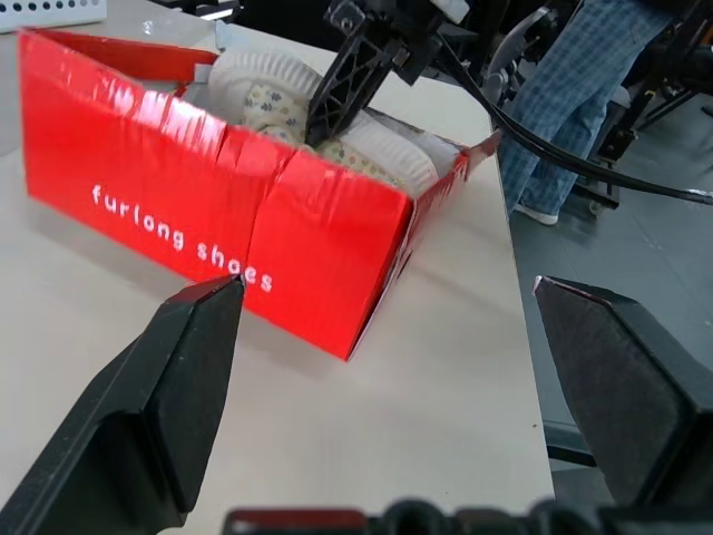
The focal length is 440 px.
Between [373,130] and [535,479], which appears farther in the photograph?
[373,130]

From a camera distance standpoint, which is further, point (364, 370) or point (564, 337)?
point (364, 370)

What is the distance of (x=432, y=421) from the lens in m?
0.215

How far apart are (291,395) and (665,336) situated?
0.166m

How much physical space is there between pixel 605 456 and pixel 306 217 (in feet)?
0.432

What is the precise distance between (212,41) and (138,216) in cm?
45.1

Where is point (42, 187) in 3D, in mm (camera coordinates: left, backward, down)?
(160, -225, -41)

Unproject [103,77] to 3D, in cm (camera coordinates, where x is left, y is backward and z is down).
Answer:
(10.8, -18.8, -8.2)

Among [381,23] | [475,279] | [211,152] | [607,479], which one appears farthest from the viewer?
[475,279]

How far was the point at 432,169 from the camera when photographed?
0.262 metres

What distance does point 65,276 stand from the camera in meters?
0.228

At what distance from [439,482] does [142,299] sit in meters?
0.169

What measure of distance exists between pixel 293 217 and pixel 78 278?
132 mm

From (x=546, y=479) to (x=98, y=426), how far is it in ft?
0.675

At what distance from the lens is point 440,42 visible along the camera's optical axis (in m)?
0.244

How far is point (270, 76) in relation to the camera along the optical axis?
0.258 metres

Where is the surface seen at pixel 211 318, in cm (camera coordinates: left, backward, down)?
(2.6, -8.1, 0.9)

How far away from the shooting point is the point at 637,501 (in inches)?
2.65

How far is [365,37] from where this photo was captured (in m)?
0.233

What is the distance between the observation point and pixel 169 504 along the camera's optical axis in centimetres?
6.8

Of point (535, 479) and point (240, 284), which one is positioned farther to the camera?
point (535, 479)

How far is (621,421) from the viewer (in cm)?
7.1

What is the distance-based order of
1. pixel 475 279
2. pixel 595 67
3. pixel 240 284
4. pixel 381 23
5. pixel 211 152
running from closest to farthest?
pixel 240 284
pixel 211 152
pixel 381 23
pixel 475 279
pixel 595 67
